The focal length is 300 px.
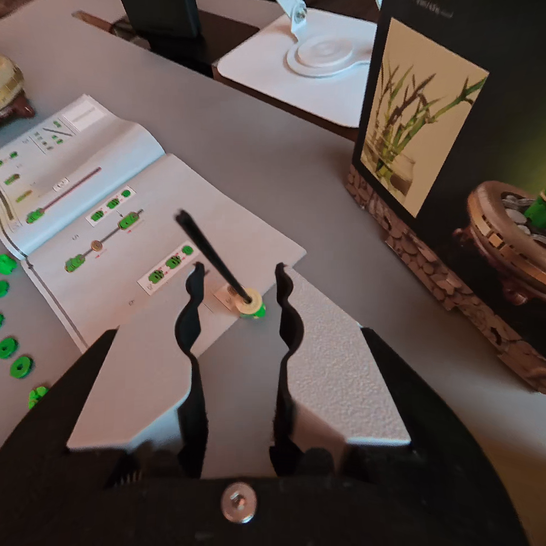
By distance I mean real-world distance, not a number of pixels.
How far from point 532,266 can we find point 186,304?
156 mm

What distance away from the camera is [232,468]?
170mm

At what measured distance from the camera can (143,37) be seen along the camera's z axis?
0.472 m

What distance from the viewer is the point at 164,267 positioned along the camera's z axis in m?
0.245

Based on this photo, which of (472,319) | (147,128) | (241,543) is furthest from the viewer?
(147,128)

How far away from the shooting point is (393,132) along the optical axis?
195mm

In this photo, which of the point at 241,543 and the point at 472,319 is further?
the point at 472,319

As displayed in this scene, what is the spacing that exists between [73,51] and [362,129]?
1.680 ft

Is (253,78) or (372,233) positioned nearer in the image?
(372,233)

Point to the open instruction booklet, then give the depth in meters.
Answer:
(102,226), 0.269 meters

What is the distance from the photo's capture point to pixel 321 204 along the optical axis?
0.872 feet

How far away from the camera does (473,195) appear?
163mm

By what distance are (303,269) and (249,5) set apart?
461 millimetres

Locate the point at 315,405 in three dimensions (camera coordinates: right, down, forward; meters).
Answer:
(0.009, 0.031, 0.069)

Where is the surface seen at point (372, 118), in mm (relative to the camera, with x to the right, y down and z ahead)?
(62, -98, 209)

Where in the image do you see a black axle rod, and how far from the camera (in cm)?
(212, 253), 17.3 cm

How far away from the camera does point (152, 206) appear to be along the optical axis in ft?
0.914

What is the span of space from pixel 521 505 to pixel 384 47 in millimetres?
246

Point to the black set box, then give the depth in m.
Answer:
[509, 124], 0.136 m

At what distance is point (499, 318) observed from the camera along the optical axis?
180 mm
